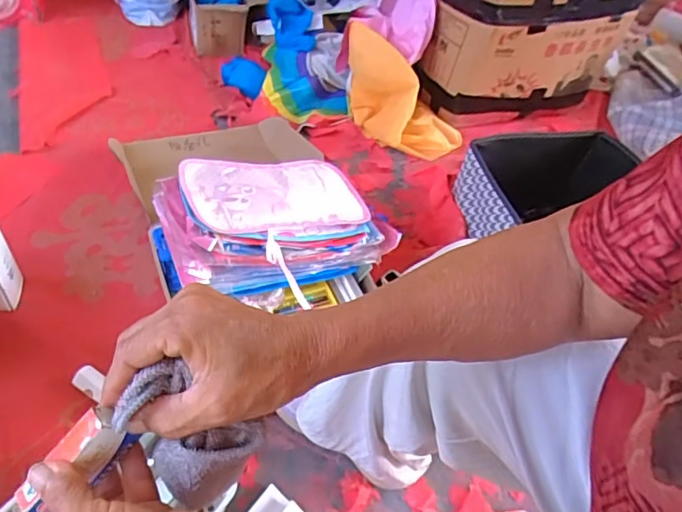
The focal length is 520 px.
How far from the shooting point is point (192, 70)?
1295mm

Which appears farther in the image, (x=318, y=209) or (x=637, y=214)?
(x=318, y=209)

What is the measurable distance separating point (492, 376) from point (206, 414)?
0.23 m

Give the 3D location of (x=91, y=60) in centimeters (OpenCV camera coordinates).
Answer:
(-63.2, -49.2, 124.7)

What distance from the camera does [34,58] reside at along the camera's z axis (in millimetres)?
1129

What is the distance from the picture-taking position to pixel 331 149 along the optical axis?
1202 millimetres

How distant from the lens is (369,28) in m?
1.22

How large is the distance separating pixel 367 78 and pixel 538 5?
1.207 feet

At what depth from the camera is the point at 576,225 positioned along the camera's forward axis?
33.5cm

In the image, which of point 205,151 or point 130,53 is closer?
point 205,151

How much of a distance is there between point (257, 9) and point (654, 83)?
1131 millimetres

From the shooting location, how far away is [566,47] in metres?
1.28

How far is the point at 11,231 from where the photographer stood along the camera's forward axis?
0.89 m

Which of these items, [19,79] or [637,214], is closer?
[637,214]

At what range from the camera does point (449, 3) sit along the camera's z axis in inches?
49.17

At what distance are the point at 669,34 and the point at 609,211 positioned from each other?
1800 millimetres

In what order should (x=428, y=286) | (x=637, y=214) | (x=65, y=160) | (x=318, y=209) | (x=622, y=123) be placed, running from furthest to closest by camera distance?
1. (x=622, y=123)
2. (x=65, y=160)
3. (x=318, y=209)
4. (x=428, y=286)
5. (x=637, y=214)

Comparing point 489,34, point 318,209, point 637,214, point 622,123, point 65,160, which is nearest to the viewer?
point 637,214

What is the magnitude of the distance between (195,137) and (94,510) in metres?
1.03

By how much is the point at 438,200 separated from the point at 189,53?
2.561 feet

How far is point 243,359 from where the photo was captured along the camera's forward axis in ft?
0.84

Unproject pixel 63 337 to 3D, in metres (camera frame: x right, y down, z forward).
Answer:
(-0.451, 0.131, 0.786)

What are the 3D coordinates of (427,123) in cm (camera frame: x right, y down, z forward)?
(19.3, -31.0, 128.2)
